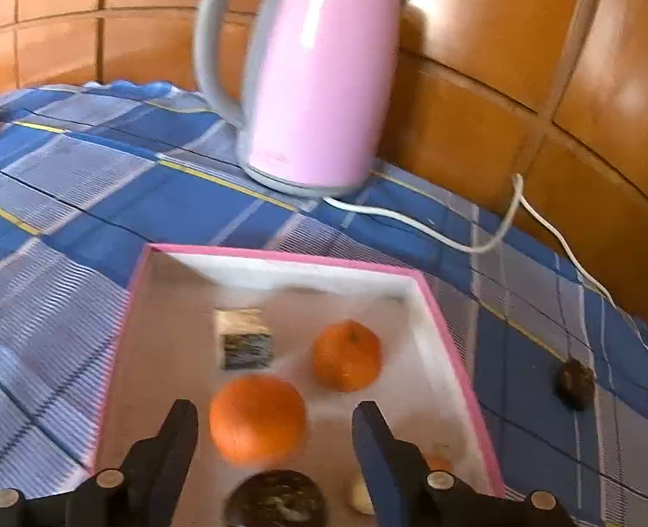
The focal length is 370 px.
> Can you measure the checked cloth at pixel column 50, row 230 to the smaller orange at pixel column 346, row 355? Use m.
Around 0.257 m.
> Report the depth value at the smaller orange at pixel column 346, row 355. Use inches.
7.2 in, roughly.
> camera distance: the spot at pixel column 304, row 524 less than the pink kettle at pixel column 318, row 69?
Yep
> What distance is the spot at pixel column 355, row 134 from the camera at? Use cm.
33.2 cm from the camera.
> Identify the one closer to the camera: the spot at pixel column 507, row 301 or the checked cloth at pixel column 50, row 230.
Pretty sure it's the checked cloth at pixel column 50, row 230.
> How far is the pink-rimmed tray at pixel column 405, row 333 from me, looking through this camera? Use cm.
About 24.6 cm from the camera.
